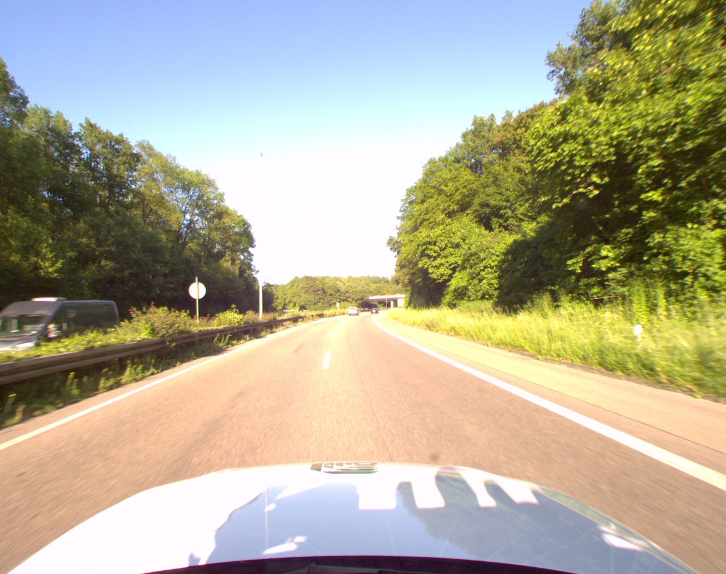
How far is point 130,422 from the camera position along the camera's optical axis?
5.26 m

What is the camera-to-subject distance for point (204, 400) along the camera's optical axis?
678cm

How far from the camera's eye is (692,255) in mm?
12311

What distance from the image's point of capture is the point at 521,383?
846 centimetres

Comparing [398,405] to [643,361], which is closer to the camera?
[398,405]

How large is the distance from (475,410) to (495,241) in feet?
77.9

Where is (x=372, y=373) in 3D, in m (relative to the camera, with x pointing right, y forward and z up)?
(0.20, 9.62, -2.04)

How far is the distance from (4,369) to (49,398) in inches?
34.5

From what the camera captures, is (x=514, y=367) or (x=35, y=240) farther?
(x=35, y=240)

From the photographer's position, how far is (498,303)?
25584mm

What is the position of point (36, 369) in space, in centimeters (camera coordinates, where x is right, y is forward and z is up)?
(-535, 632, -133)

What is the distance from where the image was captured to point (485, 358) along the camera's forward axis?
12.8m

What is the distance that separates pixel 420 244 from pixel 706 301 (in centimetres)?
2561

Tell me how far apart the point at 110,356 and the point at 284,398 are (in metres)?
4.52

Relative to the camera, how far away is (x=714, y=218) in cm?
1322

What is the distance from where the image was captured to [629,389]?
7779mm

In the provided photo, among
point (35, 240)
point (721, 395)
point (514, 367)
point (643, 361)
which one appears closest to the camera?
point (721, 395)

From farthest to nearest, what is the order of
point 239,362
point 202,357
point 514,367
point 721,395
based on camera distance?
1. point 202,357
2. point 239,362
3. point 514,367
4. point 721,395

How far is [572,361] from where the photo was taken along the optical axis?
1144 centimetres

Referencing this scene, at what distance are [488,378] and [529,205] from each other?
13567 millimetres

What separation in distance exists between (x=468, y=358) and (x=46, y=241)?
35340mm

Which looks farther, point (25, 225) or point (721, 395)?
point (25, 225)

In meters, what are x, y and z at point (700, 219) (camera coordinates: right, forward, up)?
(10.18, 13.22, 1.98)
